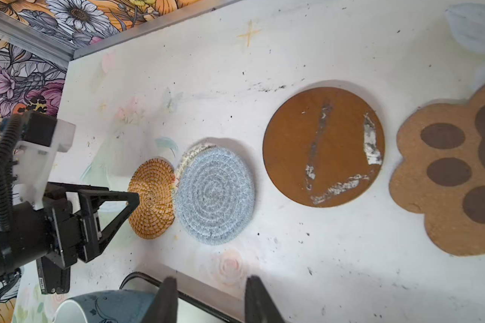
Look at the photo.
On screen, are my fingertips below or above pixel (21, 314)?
above
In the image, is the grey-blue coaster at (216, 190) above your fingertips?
yes
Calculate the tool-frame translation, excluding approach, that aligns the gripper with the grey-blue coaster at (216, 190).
right 10 millimeters and down 90 millimeters
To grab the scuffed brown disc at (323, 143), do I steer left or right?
right
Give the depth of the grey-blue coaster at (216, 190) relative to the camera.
roughly 298 millimeters
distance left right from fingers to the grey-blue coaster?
right 10 millimeters
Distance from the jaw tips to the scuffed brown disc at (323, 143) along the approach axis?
roughly 151 millimeters
